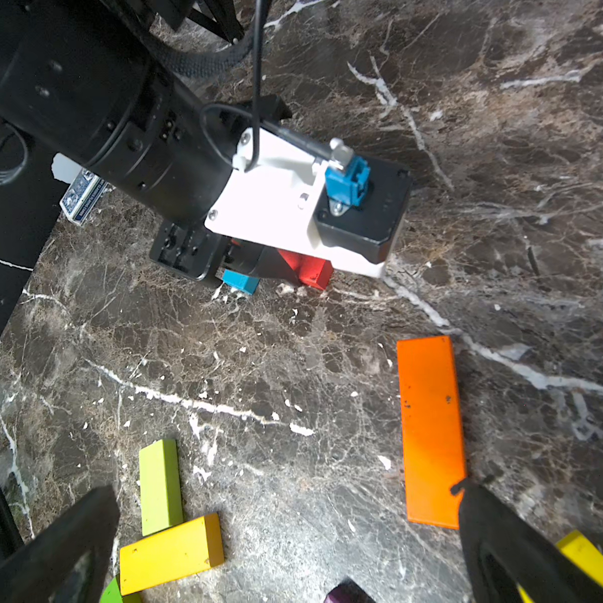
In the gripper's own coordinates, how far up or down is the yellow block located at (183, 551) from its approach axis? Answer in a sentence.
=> To bring the jaws onto the yellow block located at (183, 551) vertically in the wrist view, the gripper should travel 15.7 cm down.
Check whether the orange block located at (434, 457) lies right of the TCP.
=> yep
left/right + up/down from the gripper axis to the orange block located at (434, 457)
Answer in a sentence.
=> The sideways and vertical offset from the gripper's axis to the orange block located at (434, 457) is 7.8 cm right and 5.3 cm down.
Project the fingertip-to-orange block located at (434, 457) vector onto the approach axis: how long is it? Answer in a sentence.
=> The remaining forward travel before the fingers are even with the orange block located at (434, 457) is 6.2 cm.
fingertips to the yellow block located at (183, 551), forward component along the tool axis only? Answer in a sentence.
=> Only counting the approach direction, the yellow block located at (183, 551) is forward of the fingertip plane by 7.7 cm.
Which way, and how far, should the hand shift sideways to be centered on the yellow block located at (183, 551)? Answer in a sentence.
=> Compared with the fingertips, the yellow block located at (183, 551) sits off to the side by 6.9 cm left.
